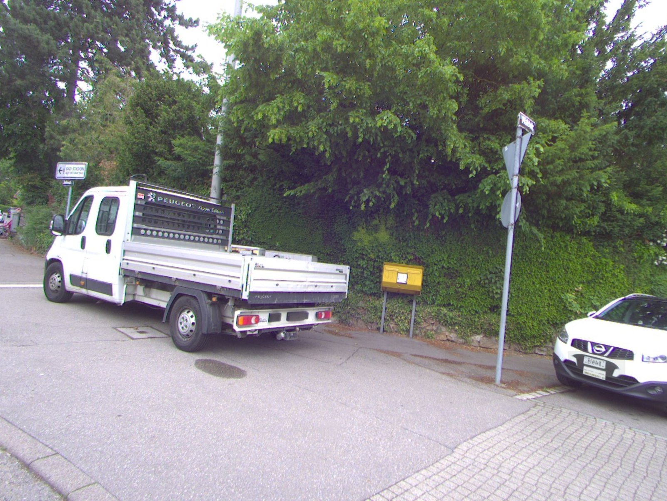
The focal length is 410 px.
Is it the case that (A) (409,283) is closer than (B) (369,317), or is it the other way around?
(A) (409,283)

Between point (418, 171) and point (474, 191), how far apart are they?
1.67 m

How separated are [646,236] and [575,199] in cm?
200

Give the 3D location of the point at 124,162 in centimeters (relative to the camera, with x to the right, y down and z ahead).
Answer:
(-599, -243, 1239)

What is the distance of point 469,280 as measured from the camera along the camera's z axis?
8.64 metres

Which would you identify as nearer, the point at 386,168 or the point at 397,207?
the point at 386,168

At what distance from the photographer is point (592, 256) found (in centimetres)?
871

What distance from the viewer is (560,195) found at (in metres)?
7.73

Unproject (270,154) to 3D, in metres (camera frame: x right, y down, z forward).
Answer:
(-1.27, -1.89, 8.61)

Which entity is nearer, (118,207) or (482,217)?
(118,207)

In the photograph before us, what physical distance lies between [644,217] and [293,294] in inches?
323

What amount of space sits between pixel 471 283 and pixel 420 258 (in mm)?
1199

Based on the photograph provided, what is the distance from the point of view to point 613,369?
206 inches

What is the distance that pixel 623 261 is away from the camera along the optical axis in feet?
29.3

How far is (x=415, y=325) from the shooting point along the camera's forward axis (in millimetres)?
8939

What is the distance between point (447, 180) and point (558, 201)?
265 centimetres

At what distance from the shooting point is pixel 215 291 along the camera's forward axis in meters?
5.25

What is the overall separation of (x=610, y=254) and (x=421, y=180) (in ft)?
15.4

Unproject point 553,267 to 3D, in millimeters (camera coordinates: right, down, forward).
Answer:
(4744, 360, 8533)

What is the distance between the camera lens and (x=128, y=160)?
38.8 feet

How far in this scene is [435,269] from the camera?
28.7ft

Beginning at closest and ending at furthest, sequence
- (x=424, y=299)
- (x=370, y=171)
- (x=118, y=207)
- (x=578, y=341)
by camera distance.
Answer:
1. (x=578, y=341)
2. (x=118, y=207)
3. (x=370, y=171)
4. (x=424, y=299)

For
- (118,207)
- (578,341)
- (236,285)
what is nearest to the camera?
(236,285)
